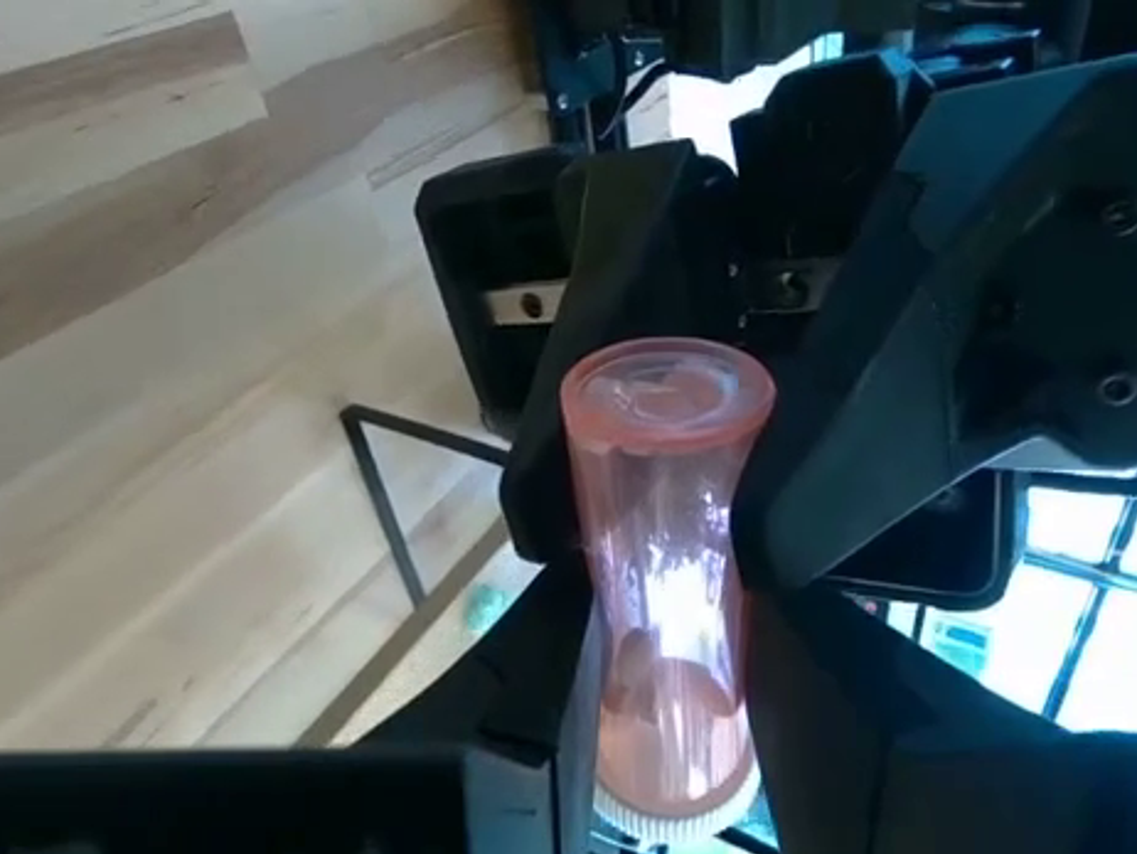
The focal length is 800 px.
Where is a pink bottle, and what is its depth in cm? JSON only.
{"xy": [665, 397], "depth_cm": 9.4}
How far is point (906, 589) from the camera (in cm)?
13.7
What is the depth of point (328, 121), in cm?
40.2
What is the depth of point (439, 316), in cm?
50.9
